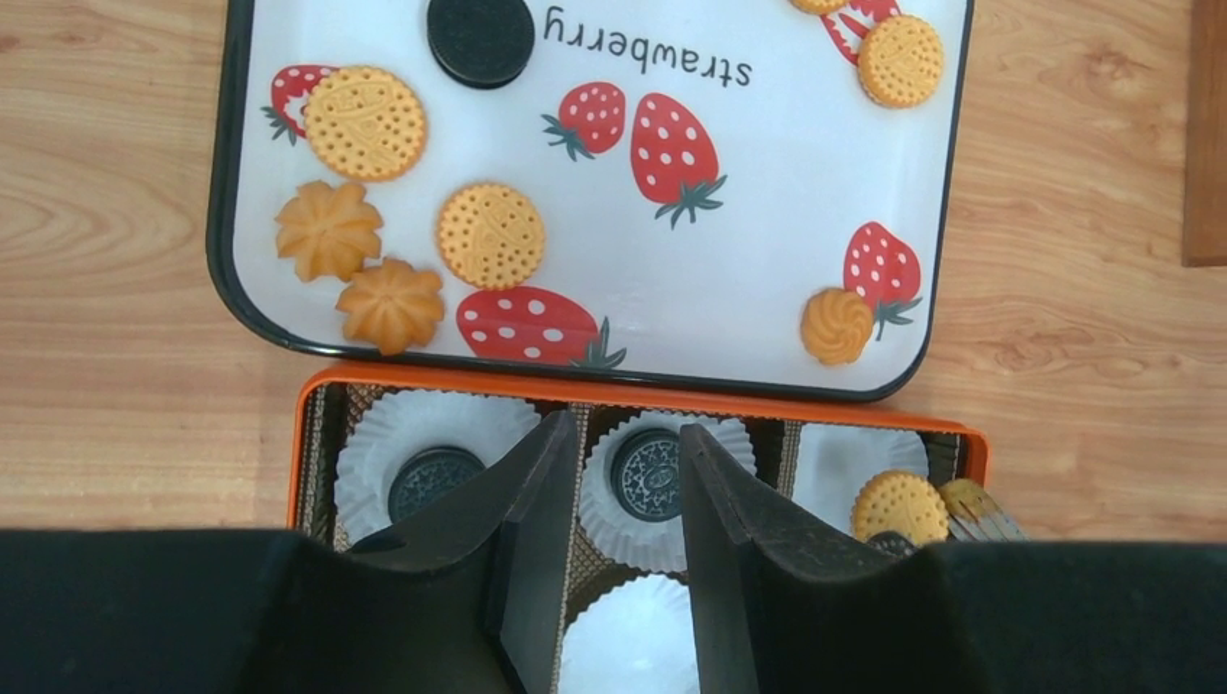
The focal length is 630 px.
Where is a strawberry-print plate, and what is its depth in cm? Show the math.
Position in the image: (734, 188)
Endpoints: (216, 146), (945, 203)
Size in the image = √((945 − 216)² + (203 − 146)²) = 731 px
Actual size ≈ 35.8 cm
Depth = focal length × actual size / size in the image = 630 × 35.8 / 731 = 30.9 cm
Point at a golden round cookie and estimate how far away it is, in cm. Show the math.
Position in the image: (363, 114)
Endpoints: (321, 80), (408, 167)
Size in the image = √((408 − 321)² + (167 − 80)²) = 123 px
Actual size ≈ 4.8 cm
Depth = focal length × actual size / size in the image = 630 × 4.8 / 123 = 24.6 cm
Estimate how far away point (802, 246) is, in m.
0.336
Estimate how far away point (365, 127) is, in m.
0.262
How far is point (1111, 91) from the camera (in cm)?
39.8
